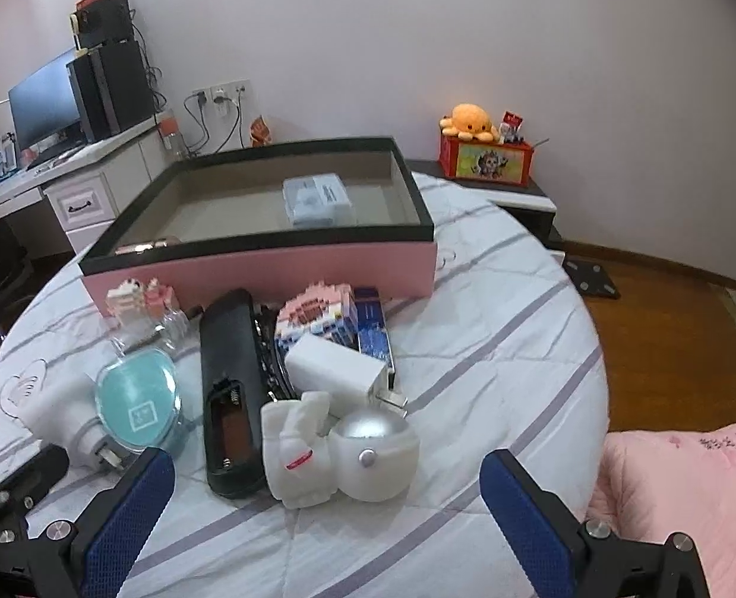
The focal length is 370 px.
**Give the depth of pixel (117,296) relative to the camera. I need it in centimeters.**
Roughly 22.7 centimeters

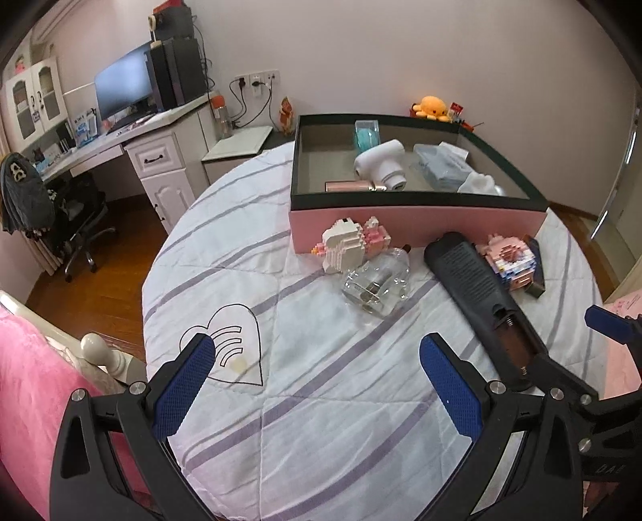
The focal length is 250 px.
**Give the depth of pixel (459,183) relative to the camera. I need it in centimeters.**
Roughly 25.7 centimeters

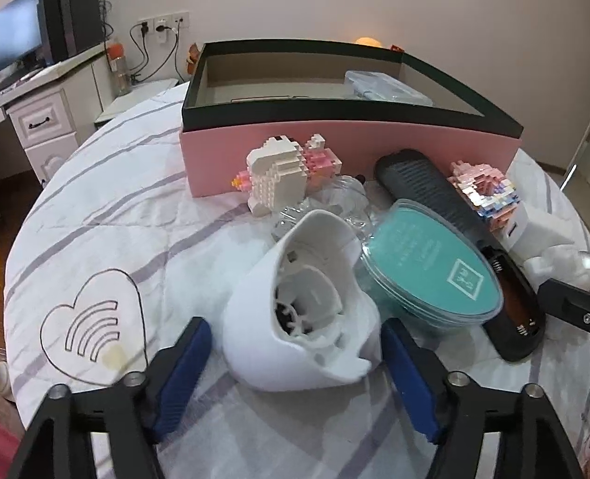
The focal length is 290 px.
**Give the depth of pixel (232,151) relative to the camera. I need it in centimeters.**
Roughly 15.8 centimeters

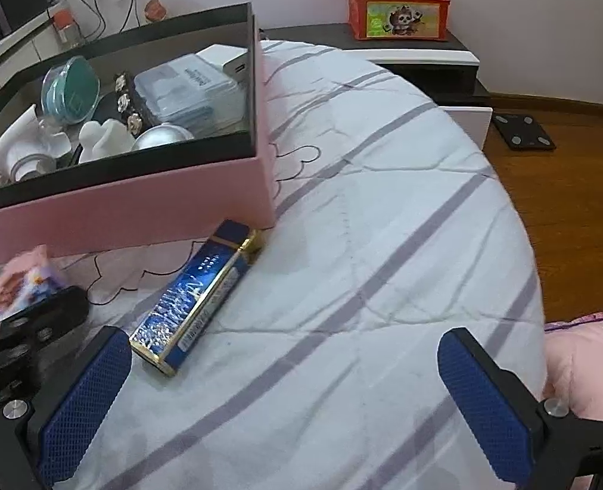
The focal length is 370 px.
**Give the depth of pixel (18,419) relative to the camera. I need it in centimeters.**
Roughly 5.7 centimeters

